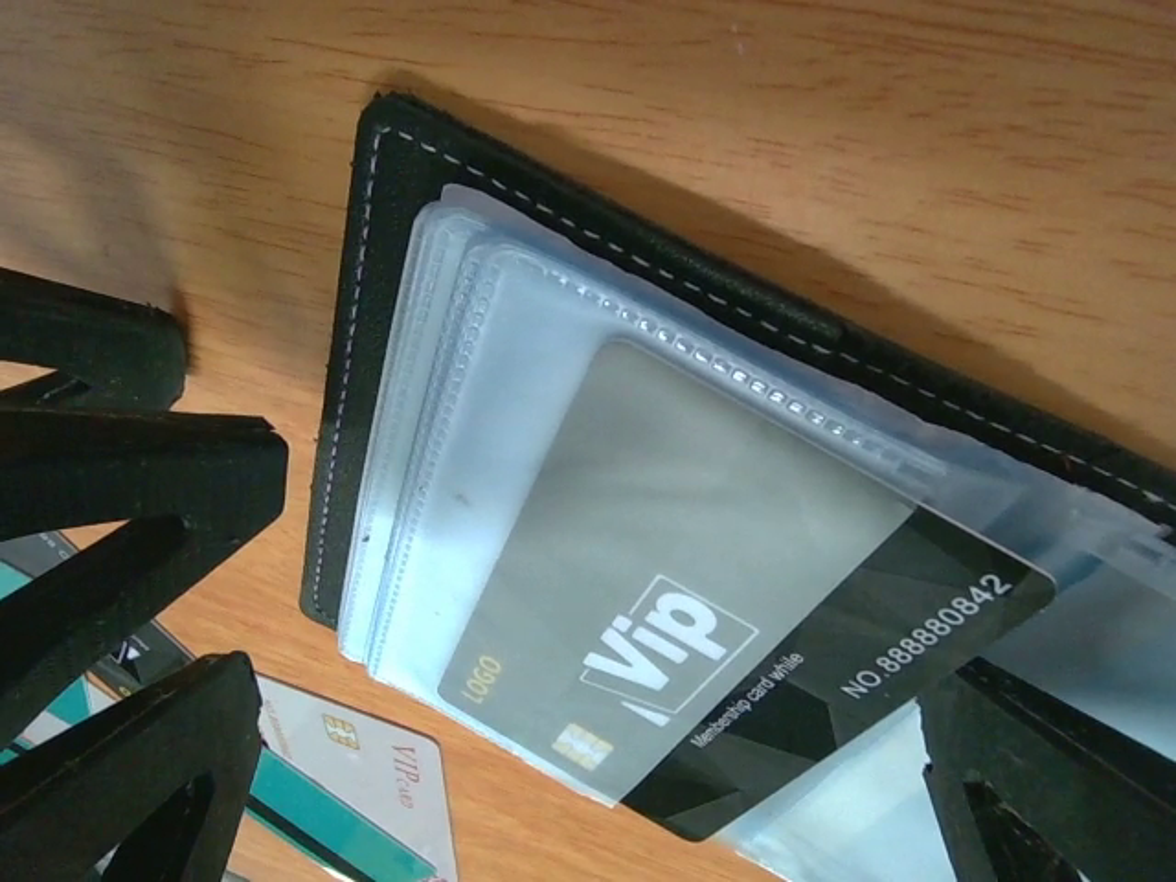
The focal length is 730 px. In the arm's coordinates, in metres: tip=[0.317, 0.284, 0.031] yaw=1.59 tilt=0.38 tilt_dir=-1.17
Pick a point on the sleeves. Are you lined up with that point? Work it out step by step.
Sleeves: at (432, 423)
Spot straight below the gripper: (609, 642)
Offset right in the picture ≈ -0.024 m
Offset up in the picture ≈ 0.030 m
Picture right, in the arm's axes = (cos(yaw), sin(yaw)) = (cos(1.59), sin(1.59)) = (-0.019, 1.000)
Picture up, in the arm's axes = (-sin(yaw), cos(yaw)) = (-1.000, -0.019)
Move = offset right × picture right + offset up × picture up = -0.024 × (-0.019, 1.000) + 0.030 × (-1.000, -0.019) = (-0.030, -0.025) m
New position = tip + move = (0.317, 0.284) + (-0.030, -0.025) = (0.287, 0.259) m
Length of the move = √((-0.030)² + (-0.025)²) = 0.039 m
Lined up (within 0.02 m)? 0.039 ≥ 0.02, so no
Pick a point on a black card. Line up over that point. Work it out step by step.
Black card: at (735, 664)
Spot straight below the gripper: (609, 642)
Offset right in the picture ≈ 0.018 m
Offset up in the picture ≈ 0.003 m
Picture right, in the arm's axes = (cos(yaw), sin(yaw)) = (cos(1.59), sin(1.59)) = (-0.019, 1.000)
Picture up, in the arm's axes = (-sin(yaw), cos(yaw)) = (-1.000, -0.019)
Move = offset right × picture right + offset up × picture up = 0.018 × (-0.019, 1.000) + 0.003 × (-1.000, -0.019) = (-0.003, 0.018) m
New position = tip + move = (0.317, 0.284) + (-0.003, 0.018) = (0.314, 0.302) m
Length of the move = √((-0.003)² + 0.018²) = 0.018 m
Lined up to begin with (within 0.02 m)? 0.018 < 0.02, so yes
